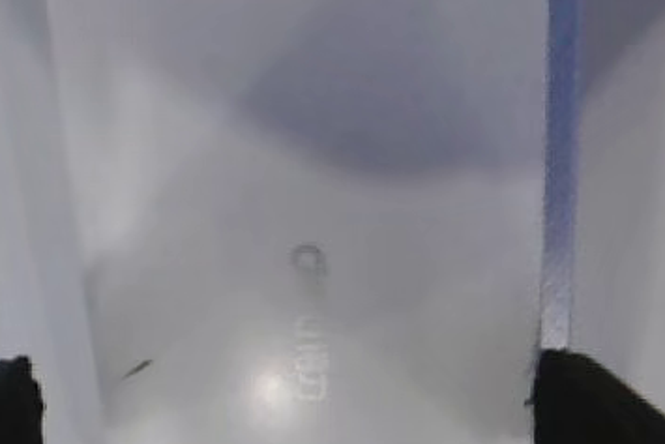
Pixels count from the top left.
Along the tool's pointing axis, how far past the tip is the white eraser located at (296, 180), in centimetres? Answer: 0.8 centimetres
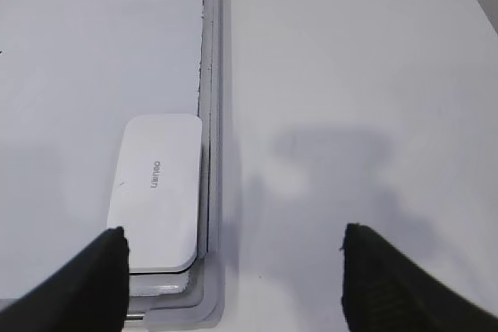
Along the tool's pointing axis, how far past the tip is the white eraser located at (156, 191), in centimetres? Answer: 17.3 centimetres
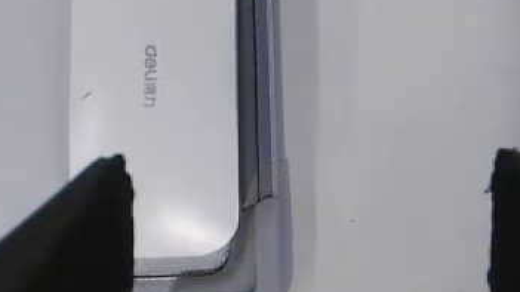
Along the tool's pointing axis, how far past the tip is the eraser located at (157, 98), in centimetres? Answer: 13.6 centimetres
